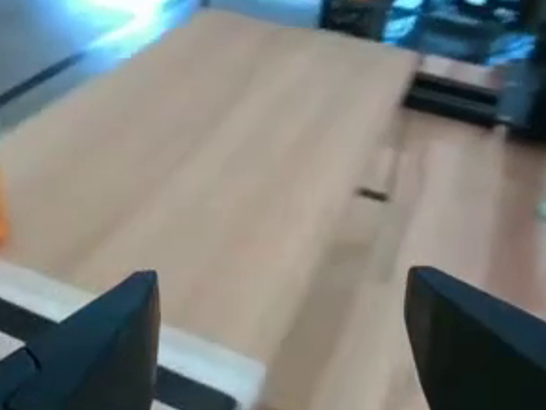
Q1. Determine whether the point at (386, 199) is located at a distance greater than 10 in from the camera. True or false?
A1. true

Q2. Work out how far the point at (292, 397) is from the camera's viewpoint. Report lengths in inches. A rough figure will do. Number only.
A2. 16

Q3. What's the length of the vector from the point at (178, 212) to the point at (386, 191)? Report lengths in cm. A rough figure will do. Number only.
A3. 34

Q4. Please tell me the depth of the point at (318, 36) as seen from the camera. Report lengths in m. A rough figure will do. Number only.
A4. 0.52

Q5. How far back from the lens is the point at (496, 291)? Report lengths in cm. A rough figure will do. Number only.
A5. 51

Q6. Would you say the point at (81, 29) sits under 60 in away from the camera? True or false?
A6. false

